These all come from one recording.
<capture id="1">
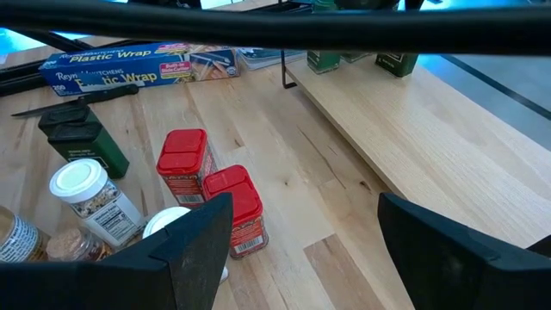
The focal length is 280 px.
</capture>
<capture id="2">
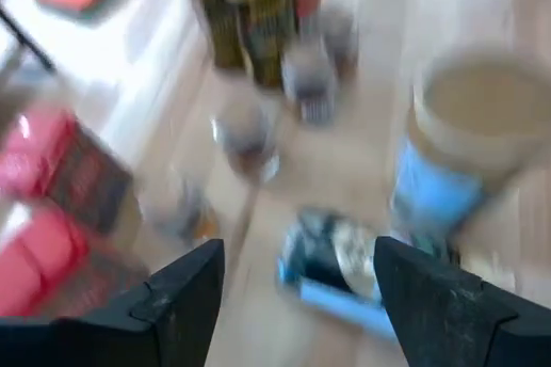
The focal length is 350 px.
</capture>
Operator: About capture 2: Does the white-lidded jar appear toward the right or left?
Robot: Right.
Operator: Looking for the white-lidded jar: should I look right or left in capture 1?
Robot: Left.
